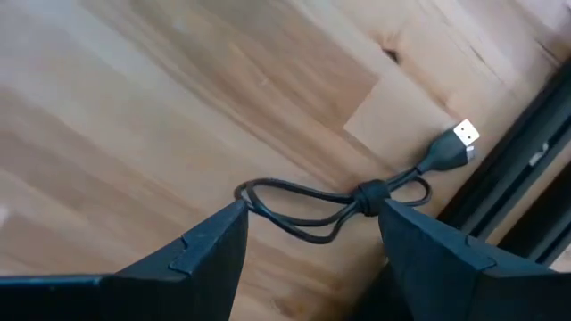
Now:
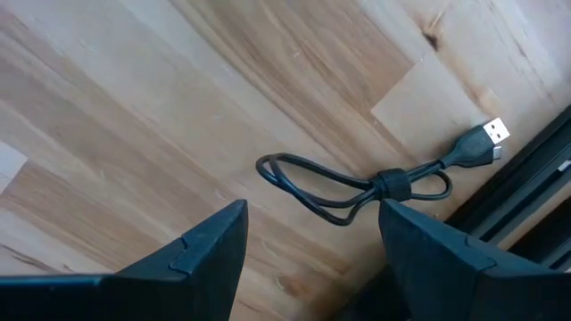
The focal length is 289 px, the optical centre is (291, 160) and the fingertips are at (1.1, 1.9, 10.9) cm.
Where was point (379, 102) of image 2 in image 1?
[350, 118]
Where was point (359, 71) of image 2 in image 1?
[327, 91]
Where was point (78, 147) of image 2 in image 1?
[61, 194]
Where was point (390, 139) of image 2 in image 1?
[365, 152]
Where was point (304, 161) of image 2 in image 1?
[283, 183]
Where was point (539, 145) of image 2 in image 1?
[509, 142]
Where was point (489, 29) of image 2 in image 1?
[446, 40]
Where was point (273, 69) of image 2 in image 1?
[244, 99]
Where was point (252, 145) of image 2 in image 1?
[231, 173]
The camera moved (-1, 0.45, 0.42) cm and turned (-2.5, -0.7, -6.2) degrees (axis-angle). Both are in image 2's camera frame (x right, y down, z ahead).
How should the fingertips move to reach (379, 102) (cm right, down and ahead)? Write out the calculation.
In image 1: (350, 118)
Lens distortion: small
With the camera's turn undone = (350, 118) rotated by (2.5, 0.7, 6.2) degrees = (359, 112)
Disparity in x = 359 − 379 = -20 px
Pixels from centre = 359 − 291 = 68 px
Depth = (focal length × move right − pixels from centre × move ahead) ÷ disparity = (289 × (-1) − 68 × 0.42) ÷ (-20) = (-289 − 28.56) ÷ (-20) = -317.56 ÷ (-20) = 15.9 cm
Right of the camera = (x − centre x) × depth ÷ focal length = (379 − 291) × 15.9 ÷ 289 = 4.8 cm
Down from the camera = (y − centre y) × depth ÷ focal length = (102 − 160) × 15.9 ÷ 289 = -3.2 cm
Offset = (right, down, depth) − fingertips = (4.8, -3.2, 15.9) − (1.1, 1.9, 10.9) = (3.7, -5.1, 5.0) cm
Is that point where the fingertips would close? no
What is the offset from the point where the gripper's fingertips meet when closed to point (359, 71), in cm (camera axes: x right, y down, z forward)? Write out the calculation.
In image 1: (327, 91)
Lens distortion: small
With the camera's turn undone = (327, 91) rotated by (2.5, 0.7, 6.2) degrees = (339, 82)
Disparity in x = 339 − 359 = -20 px
Pixels from centre = 339 − 291 = 48 px
Depth = (focal length × move right − pixels from centre × move ahead) ÷ disparity = (289 × (-1) − 48 × 0.42) ÷ (-20) = (-289 − 20.16) ÷ (-20) = -309.16 ÷ (-20) = 15.5 cm
Right of the camera = (x − centre x) × depth ÷ focal length = (359 − 291) × 15.5 ÷ 289 = 3.6 cm
Down from the camera = (y − centre y) × depth ÷ focal length = (71 − 160) × 15.5 ÷ 289 = -4.8 cm
Offset = (right, down, depth) − fingertips = (3.6, -4.8, 15.5) − (1.1, 1.9, 10.9) = (2.5, -6.7, 4.6) cm
Is that point where the fingertips would close? no
